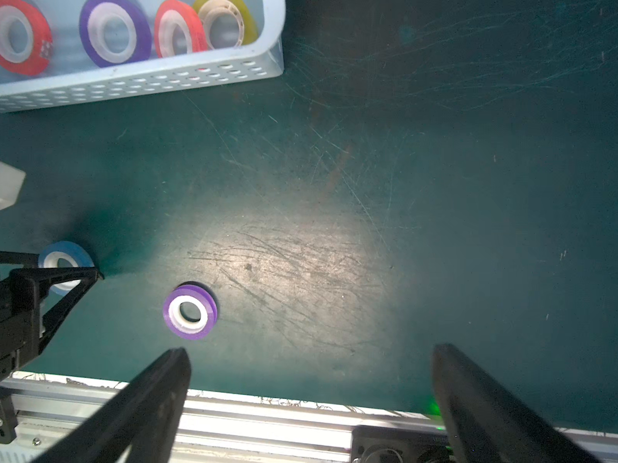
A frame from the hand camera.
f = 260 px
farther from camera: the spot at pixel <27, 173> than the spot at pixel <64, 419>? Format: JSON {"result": false}
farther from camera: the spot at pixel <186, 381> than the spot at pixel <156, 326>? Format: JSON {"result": false}
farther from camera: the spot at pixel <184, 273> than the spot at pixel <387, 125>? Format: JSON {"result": true}
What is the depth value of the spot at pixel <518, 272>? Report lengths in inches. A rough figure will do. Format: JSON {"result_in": 9}
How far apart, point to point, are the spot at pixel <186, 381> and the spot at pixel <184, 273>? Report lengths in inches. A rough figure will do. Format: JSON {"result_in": 7}
